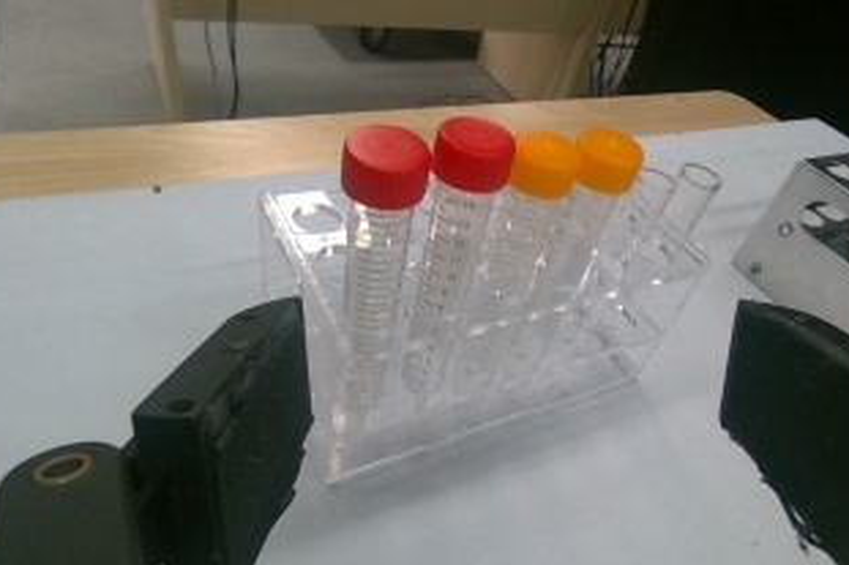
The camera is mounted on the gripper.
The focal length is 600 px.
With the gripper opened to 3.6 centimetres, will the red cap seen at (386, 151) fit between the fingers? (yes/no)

yes

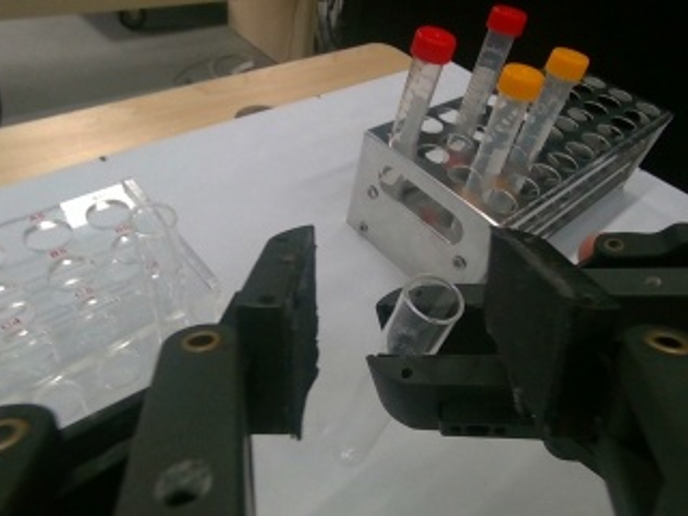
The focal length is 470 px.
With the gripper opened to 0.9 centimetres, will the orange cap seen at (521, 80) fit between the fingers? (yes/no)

no

